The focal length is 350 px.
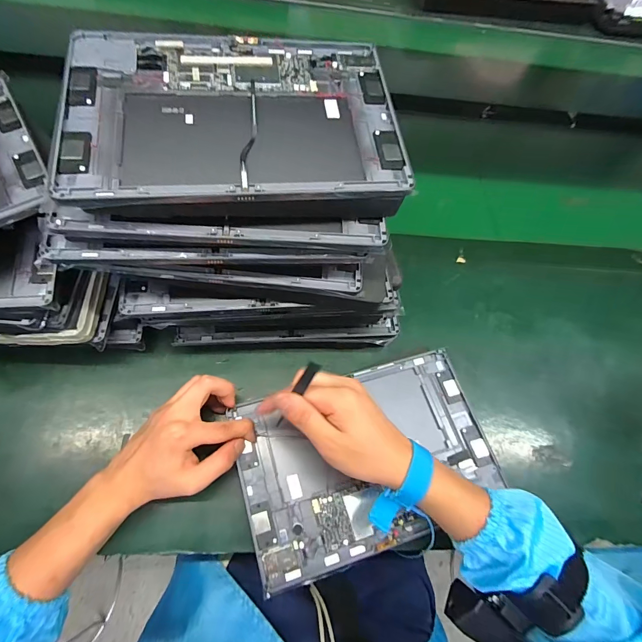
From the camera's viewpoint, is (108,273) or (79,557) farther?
(108,273)

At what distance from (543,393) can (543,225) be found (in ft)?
1.133

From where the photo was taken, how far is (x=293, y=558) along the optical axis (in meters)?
0.304

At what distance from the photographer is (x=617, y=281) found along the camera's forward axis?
506mm

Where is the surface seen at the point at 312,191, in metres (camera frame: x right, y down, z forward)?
(-0.007, -0.095, 0.260)

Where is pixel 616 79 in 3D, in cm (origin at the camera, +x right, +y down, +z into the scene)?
(85.2, -69.4, 107.8)

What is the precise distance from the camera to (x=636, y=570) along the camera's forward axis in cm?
49.3

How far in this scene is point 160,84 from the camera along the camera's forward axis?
27.5 centimetres

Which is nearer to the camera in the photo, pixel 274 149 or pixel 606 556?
pixel 274 149

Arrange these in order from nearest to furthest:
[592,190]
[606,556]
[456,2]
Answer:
[606,556], [592,190], [456,2]

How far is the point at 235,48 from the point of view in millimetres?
301

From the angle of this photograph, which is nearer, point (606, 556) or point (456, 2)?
point (606, 556)

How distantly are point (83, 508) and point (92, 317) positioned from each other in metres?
0.173

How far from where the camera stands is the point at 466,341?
451 millimetres

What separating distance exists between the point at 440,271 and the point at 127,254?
0.396m

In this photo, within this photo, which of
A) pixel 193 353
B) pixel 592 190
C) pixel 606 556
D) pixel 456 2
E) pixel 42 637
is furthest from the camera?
pixel 456 2

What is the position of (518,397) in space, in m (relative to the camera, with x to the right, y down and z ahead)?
(0.241, 0.095, 0.435)

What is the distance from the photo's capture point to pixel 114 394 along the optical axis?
1.170 feet

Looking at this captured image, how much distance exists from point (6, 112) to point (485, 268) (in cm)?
55.9

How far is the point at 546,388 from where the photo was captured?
1.453ft

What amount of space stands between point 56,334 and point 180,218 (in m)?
0.175

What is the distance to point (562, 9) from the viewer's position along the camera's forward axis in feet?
2.848
